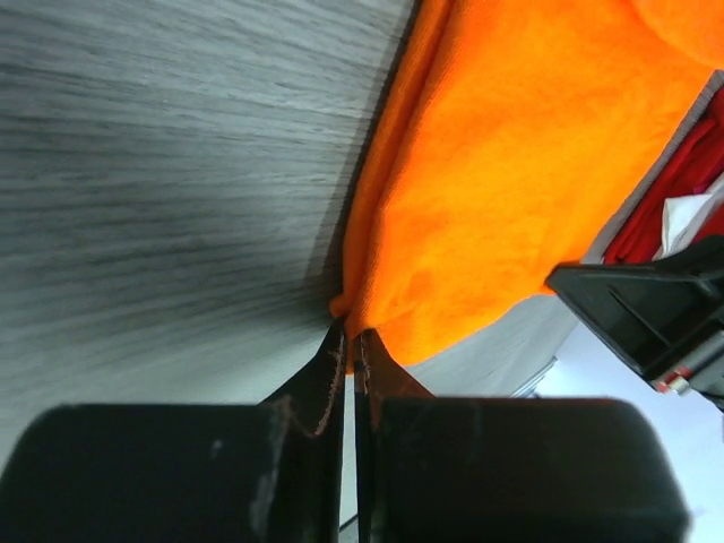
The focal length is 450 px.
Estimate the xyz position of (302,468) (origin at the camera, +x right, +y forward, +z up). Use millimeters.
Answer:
(-6, 45, -20)

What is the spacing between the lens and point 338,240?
0.410 feet

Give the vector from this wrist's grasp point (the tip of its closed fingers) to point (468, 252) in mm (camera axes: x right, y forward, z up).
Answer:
(43, 17, 26)

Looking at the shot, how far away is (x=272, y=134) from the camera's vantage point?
8.8cm

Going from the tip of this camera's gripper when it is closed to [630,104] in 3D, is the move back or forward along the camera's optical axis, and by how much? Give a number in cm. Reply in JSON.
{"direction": "forward", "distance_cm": 3.3}

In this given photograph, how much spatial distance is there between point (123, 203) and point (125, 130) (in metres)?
0.01

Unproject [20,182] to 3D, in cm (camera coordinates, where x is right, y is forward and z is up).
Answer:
(-4.9, 6.3, 1.3)

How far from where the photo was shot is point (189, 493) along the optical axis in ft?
0.10

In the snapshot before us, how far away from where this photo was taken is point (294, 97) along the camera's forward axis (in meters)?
0.09

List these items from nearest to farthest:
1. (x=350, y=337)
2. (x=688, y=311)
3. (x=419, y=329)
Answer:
(x=350, y=337) → (x=419, y=329) → (x=688, y=311)

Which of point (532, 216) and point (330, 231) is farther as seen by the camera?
point (532, 216)

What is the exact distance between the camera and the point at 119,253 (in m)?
0.08

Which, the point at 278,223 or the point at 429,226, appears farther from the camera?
the point at 429,226

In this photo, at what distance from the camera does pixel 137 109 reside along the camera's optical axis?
0.07m

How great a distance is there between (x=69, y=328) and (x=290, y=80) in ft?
0.21

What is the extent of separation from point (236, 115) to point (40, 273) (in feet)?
0.14

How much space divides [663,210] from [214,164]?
43.5 cm

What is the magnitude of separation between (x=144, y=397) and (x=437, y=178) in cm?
9.5

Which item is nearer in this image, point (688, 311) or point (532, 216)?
point (532, 216)

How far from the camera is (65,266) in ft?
0.25

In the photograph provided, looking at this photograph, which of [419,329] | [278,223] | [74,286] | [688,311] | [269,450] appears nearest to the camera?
[269,450]

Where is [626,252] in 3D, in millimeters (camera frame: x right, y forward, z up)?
(256, 429, 21)

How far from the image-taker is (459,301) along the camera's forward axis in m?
0.18

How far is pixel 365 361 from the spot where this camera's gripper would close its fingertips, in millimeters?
43

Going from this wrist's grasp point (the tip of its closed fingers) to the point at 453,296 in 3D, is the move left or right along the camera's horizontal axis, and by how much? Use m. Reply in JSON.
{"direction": "right", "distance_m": 0.039}

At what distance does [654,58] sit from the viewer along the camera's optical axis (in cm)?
17.5

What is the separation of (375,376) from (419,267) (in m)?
0.06
